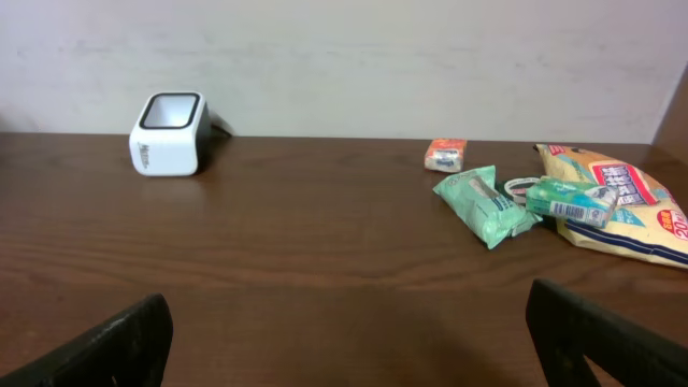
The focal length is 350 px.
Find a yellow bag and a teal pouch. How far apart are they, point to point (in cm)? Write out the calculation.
Yellow bag: at (643, 234), depth ≈ 34.5 cm
Teal pouch: at (498, 219), depth ≈ 36.3 cm
Gap in the image plane ≈ 13.8 cm
Depth gap = 36.3 - 34.5 = 1.8 cm
Straight-line distance = sqrt(gap in the image plane^2 + depth gap^2) = sqrt(13.8^2 + 1.8^2) = 13.9 cm
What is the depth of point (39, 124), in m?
0.61
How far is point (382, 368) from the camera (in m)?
0.25
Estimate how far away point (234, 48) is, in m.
0.54
